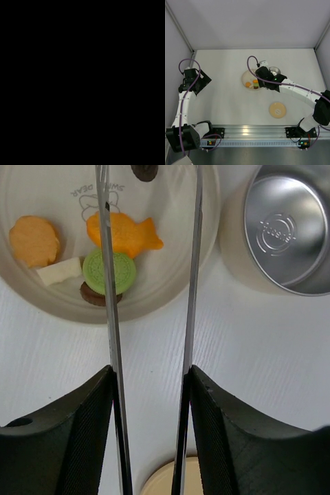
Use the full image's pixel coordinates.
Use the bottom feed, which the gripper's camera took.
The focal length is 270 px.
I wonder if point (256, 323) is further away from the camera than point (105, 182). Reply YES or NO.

YES

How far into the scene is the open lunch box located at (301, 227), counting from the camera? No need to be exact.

From the viewpoint of this photo, the open lunch box located at (301, 227) is 0.26m away.

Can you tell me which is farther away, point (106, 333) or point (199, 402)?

Comparing point (106, 333) with point (199, 402), the object at greater depth is point (106, 333).

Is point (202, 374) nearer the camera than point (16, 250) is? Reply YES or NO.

YES

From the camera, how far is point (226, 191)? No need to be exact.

The distance between the lens and point (226, 191) is 0.25m.

